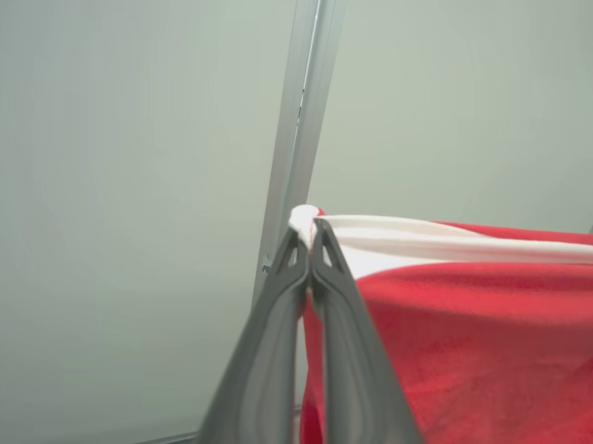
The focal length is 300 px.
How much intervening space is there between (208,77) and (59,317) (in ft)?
1.32

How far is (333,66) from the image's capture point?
426 millimetres

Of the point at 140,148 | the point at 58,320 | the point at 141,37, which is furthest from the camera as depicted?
the point at 58,320

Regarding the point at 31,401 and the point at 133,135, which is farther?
the point at 31,401

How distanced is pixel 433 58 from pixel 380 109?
4.53 inches

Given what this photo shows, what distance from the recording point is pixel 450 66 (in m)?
0.47

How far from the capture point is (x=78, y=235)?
396mm

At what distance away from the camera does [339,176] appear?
49.7cm

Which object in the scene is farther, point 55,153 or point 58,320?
point 58,320

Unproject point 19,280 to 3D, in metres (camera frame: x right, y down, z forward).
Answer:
(-0.370, 0.079, 0.397)

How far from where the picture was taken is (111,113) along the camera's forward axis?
14.21 inches

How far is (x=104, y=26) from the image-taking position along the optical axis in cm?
32.3

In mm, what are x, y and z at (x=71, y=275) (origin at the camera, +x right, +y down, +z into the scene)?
(-311, 75, 415)

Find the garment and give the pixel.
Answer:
(497, 308)

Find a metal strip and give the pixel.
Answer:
(299, 156)

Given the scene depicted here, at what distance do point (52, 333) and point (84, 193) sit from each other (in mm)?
228

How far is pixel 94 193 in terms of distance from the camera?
385 millimetres

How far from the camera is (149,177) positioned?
1.315 feet

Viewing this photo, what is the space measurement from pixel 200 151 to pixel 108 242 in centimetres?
17.7
